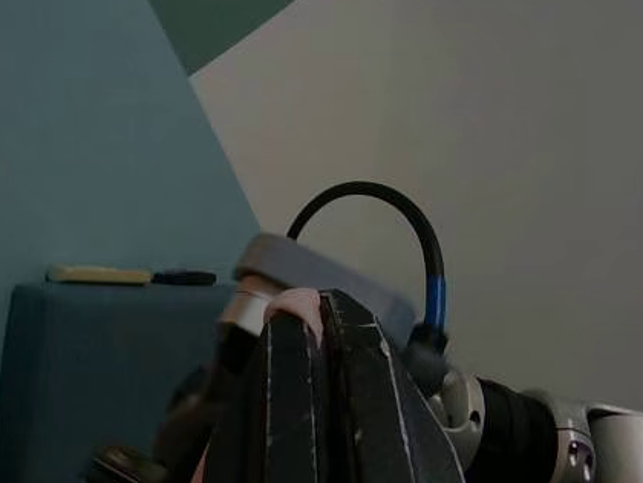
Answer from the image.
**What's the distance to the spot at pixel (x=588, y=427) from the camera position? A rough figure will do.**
33cm.

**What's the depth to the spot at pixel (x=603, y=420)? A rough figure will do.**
Somewhere near 33cm.

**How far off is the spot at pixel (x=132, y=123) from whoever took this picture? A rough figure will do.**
Its depth is about 89cm.

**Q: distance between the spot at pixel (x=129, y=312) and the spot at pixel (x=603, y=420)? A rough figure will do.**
approx 65cm

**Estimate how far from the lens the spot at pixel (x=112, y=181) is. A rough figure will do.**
Roughly 88cm from the viewpoint.

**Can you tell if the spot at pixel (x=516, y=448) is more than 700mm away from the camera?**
no

